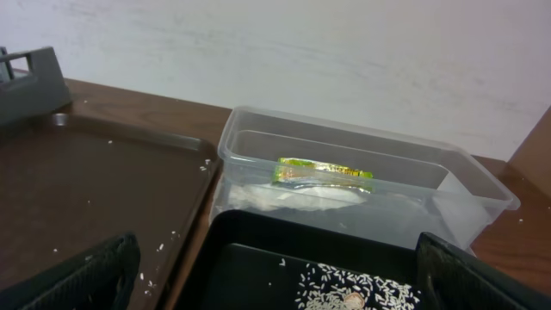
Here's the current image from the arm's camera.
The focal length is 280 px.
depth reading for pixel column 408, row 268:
11.5 inches.
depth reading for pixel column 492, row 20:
20.0 inches.
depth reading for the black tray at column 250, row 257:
11.5 inches.
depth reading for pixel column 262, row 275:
10.9 inches.
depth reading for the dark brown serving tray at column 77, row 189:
12.9 inches.
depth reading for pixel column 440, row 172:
15.8 inches.
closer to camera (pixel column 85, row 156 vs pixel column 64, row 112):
Pixel column 85, row 156.
